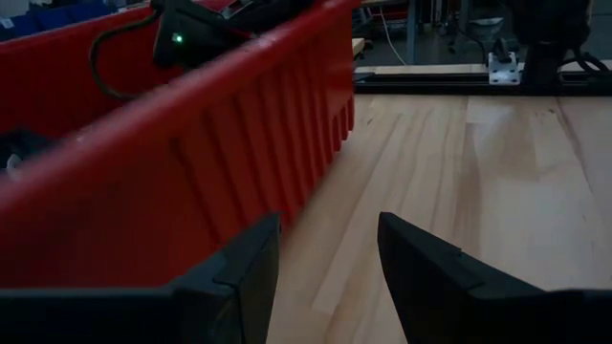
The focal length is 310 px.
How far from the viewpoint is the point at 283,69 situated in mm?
262

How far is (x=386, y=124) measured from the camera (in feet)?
1.90

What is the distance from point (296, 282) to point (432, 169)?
0.26 metres

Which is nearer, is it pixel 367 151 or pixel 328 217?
pixel 328 217

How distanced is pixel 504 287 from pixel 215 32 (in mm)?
333

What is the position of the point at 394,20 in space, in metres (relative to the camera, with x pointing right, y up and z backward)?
(0.950, 1.711, -3.398)

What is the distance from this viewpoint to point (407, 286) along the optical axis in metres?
0.08

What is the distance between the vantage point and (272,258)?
86 mm

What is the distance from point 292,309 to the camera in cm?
30.6

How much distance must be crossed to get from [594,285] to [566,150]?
229 millimetres

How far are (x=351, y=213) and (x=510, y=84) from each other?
0.43 meters

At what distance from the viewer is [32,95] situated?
1.381ft

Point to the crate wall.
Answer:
(191, 163)

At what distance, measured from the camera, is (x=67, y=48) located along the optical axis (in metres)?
0.44

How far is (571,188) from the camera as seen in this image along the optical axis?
370mm

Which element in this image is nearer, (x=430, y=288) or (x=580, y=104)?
(x=430, y=288)

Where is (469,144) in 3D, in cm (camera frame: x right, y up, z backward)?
(25.2, 4.8, -48.0)

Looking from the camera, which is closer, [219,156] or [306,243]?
[219,156]
